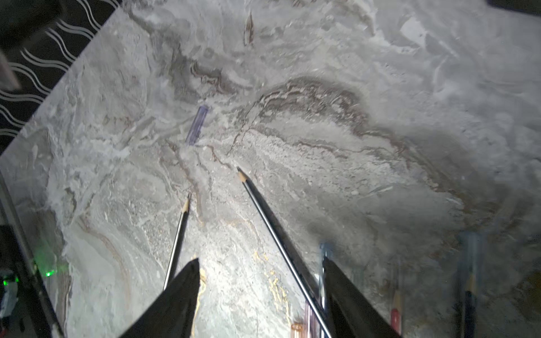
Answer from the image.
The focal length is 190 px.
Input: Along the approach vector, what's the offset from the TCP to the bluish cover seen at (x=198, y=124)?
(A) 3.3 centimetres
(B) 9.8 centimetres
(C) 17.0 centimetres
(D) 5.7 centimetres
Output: (C)
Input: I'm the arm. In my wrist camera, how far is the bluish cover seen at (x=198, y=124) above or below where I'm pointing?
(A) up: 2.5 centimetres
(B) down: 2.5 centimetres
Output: (A)
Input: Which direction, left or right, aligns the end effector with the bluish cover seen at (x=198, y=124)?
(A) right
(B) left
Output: (B)
